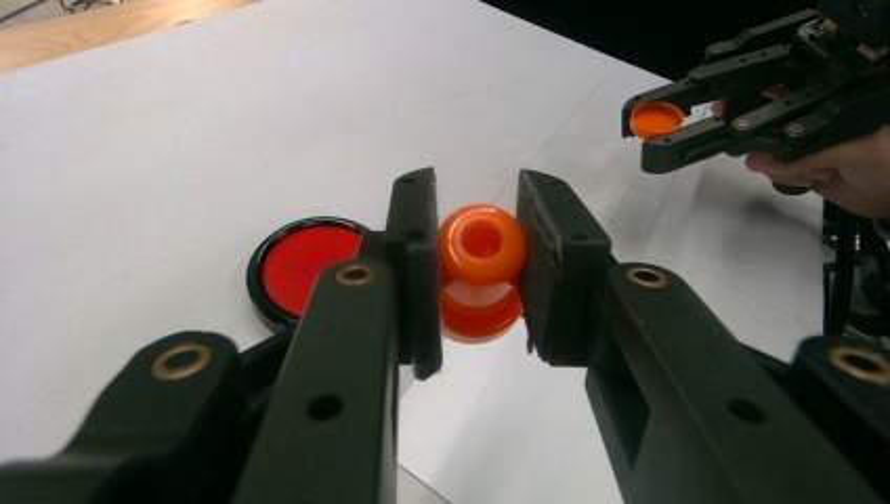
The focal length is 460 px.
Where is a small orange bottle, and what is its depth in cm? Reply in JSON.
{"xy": [479, 232], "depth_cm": 10.3}
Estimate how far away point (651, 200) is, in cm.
31.3
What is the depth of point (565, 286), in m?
0.083
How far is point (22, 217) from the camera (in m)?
0.217
